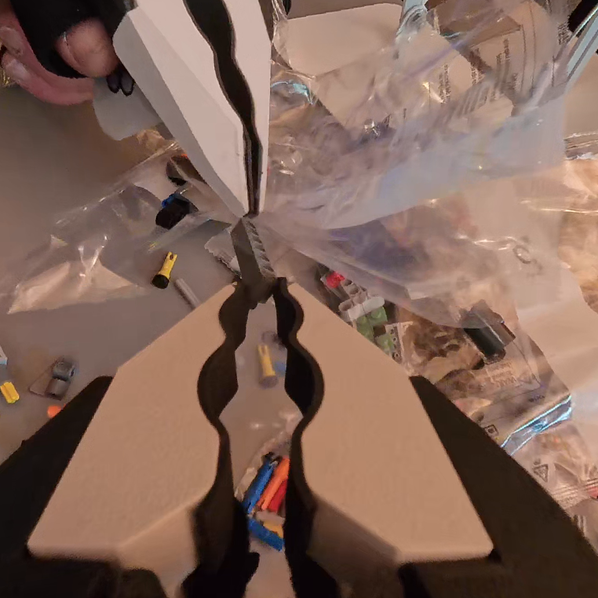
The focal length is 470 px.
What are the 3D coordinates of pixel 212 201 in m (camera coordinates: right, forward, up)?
(-0.049, 0.254, 0.052)

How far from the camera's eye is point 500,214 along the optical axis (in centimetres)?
27.5

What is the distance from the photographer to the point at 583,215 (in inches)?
11.61

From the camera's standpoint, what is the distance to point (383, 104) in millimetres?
239

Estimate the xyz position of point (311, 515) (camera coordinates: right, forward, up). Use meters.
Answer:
(0.002, 0.069, -0.033)

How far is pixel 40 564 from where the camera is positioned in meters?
0.056

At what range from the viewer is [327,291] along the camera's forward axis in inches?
10.10

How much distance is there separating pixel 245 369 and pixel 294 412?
3.1 centimetres

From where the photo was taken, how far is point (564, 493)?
214 mm

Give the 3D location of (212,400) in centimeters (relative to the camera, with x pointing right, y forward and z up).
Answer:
(-1.8, 9.2, -2.1)

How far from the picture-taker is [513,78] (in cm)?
16.5

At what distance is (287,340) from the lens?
0.126 m

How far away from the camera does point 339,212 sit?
8.99 inches
